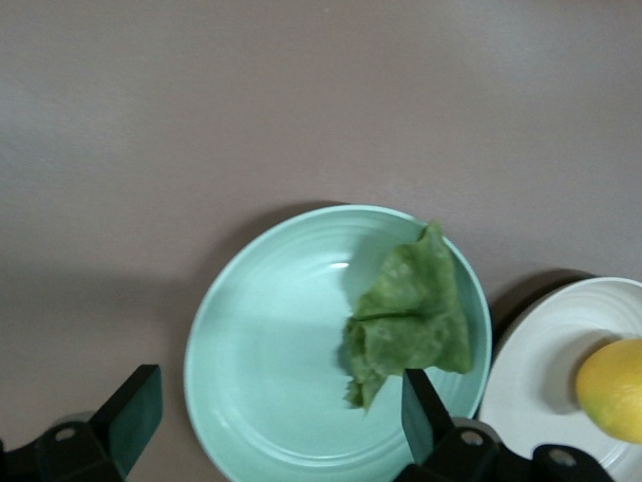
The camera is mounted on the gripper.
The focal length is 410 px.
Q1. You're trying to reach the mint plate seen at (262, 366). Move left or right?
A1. left

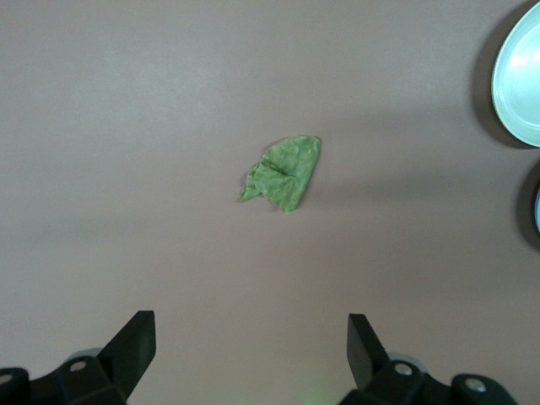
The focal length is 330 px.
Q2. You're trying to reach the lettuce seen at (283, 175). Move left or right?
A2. right

